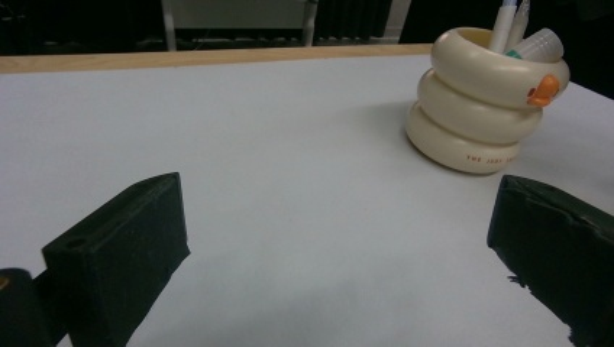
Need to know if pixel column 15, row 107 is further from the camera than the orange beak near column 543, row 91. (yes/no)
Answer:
Yes
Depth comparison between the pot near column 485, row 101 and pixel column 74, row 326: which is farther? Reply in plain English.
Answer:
Looking at the pot near column 485, row 101 and pixel column 74, row 326, the one further back is the pot near column 485, row 101.
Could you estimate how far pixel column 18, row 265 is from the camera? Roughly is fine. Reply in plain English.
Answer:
The range from the camera to pixel column 18, row 265 is 6 inches.
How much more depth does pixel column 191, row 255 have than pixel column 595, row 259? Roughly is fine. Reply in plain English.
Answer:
Along the viewing axis, pixel column 191, row 255 lies beyond pixel column 595, row 259 by 5 inches.
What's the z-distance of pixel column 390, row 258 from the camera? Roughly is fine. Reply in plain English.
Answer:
The camera depth at pixel column 390, row 258 is 8 inches.
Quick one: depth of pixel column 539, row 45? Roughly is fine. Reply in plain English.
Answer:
The estimated depth of pixel column 539, row 45 from the camera is 10 inches.
